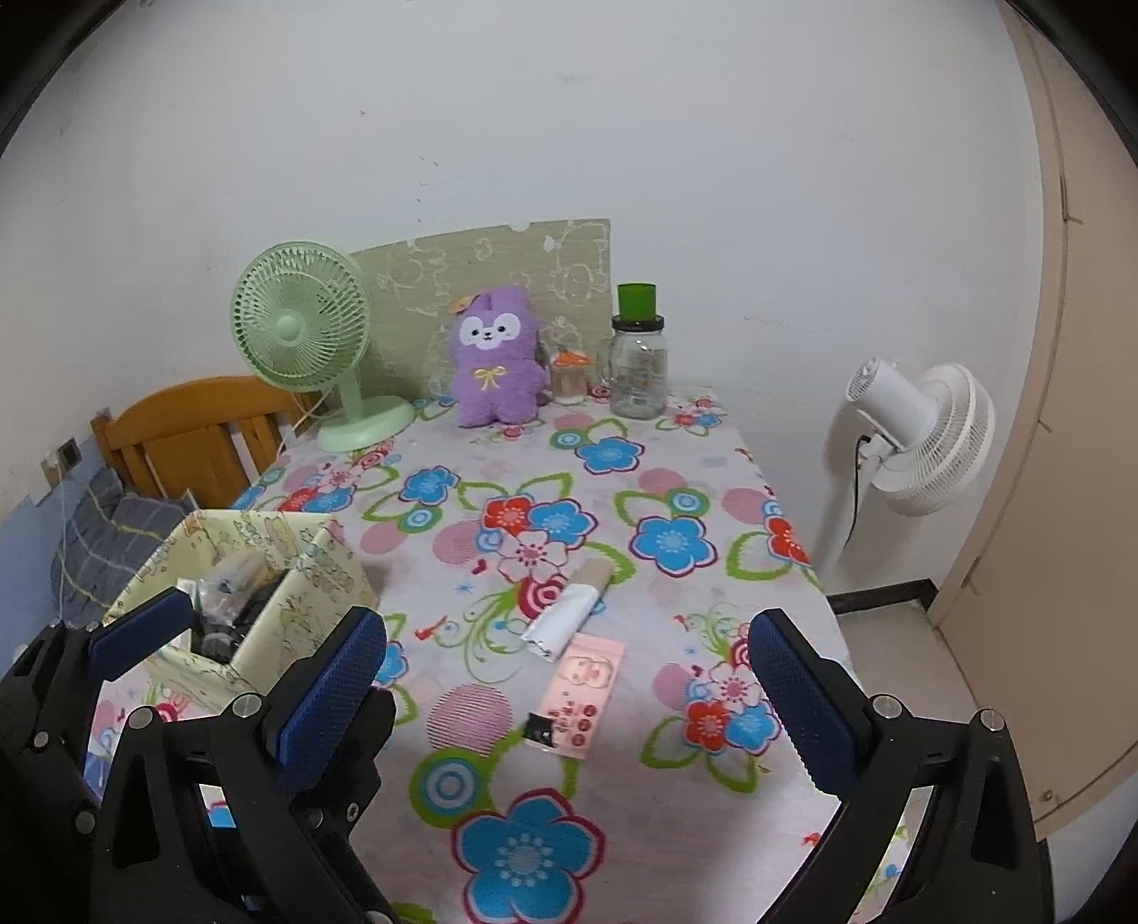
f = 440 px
Prompt: where is the green lid relative to the camera? answer as x, y, z in mm, using x right, y down, z forward.
Response: (89, -246, 524)

Prompt: pos of the purple plush toy relative to cam, x right, y down, z forward, in mm
Response: (-96, -144, 594)

Prompt: Where is the pink packet located with respect to the camera? Answer as x, y, z in mm, with axes x right, y down, z forward.
Response: (-2, 150, 246)

Prompt: With axes x right, y down, z forward, give the vector in mm that goes from the camera to the green desk fan.
Response: (-331, -224, 448)

